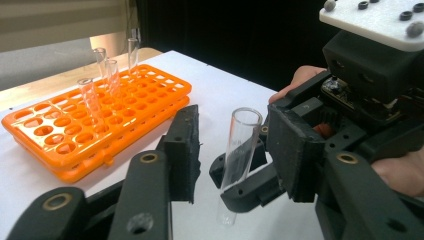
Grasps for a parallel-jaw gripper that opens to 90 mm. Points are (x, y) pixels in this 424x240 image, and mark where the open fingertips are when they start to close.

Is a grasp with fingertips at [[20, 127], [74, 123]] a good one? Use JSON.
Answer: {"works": false, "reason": "misses"}

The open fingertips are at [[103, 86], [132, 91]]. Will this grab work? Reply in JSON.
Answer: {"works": false, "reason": "misses"}

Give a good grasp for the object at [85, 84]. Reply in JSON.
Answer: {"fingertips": [[78, 99], [104, 107]]}

